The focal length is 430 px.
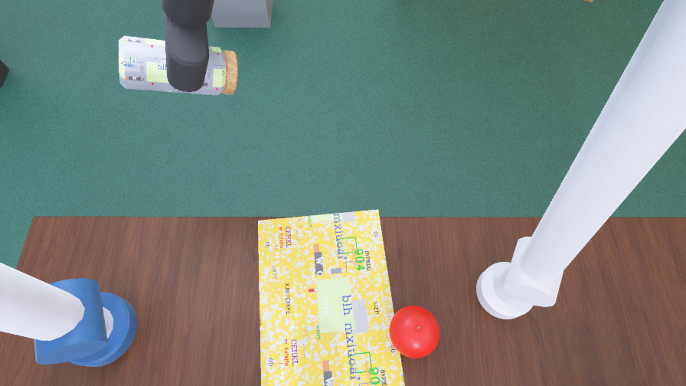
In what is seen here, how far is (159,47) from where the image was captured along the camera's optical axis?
513mm

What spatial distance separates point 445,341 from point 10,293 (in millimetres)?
564

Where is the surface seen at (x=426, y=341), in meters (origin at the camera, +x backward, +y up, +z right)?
(-0.607, -0.211, 0.119)

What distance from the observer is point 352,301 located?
0.693m

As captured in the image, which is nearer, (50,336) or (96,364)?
(50,336)

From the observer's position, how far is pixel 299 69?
5.886ft

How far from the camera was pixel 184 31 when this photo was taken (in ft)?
1.476

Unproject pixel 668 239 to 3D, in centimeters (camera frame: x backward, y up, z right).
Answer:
(-74.5, -8.0, 56.6)

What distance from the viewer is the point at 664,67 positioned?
0.244 m

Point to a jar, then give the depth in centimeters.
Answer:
(151, 72), 51.0 centimeters

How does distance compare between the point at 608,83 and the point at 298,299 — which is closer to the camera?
the point at 298,299

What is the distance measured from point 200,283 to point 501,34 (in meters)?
1.732

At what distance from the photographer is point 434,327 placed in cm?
61.8

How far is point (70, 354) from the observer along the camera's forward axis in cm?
57.1

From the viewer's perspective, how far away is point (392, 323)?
0.632 meters

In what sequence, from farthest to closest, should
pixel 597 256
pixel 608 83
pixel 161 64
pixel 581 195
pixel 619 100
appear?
1. pixel 608 83
2. pixel 597 256
3. pixel 161 64
4. pixel 581 195
5. pixel 619 100

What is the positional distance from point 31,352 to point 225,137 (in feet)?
3.582

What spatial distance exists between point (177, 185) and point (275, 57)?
0.684 meters
